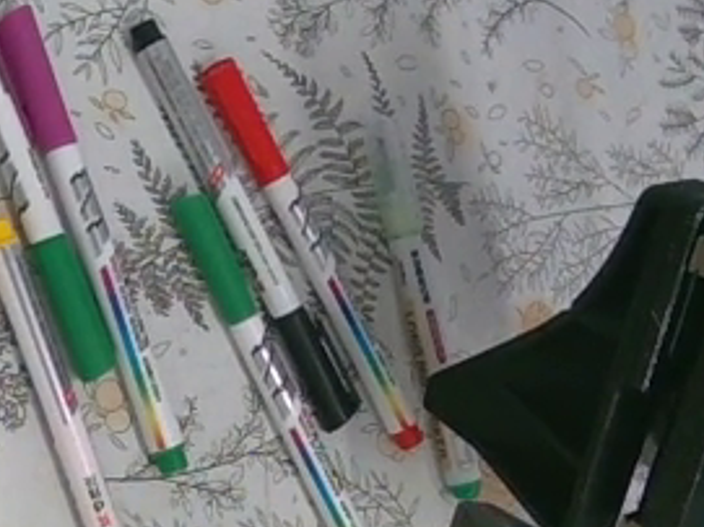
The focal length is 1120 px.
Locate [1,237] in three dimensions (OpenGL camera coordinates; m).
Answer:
(-0.096, 0.008, -0.299)

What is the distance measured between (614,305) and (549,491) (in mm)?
60

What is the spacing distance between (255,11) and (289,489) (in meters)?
0.159

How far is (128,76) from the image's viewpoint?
347 millimetres

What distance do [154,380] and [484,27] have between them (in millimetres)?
210

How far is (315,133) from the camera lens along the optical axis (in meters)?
0.390

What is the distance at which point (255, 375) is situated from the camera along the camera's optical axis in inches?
13.69

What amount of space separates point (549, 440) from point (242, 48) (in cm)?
15.9

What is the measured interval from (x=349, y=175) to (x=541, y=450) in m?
0.117

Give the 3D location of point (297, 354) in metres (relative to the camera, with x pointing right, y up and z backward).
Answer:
(-0.018, -0.029, -0.356)

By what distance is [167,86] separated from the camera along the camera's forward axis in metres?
0.348

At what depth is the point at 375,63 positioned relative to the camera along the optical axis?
1.357ft

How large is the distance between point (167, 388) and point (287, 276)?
5.4 centimetres

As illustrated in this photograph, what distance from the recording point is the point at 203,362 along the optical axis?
13.48 inches

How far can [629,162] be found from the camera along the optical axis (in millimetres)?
493

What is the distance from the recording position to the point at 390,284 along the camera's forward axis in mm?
397

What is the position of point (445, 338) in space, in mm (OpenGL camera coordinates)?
(31, -27, -407)

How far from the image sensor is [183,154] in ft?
1.159
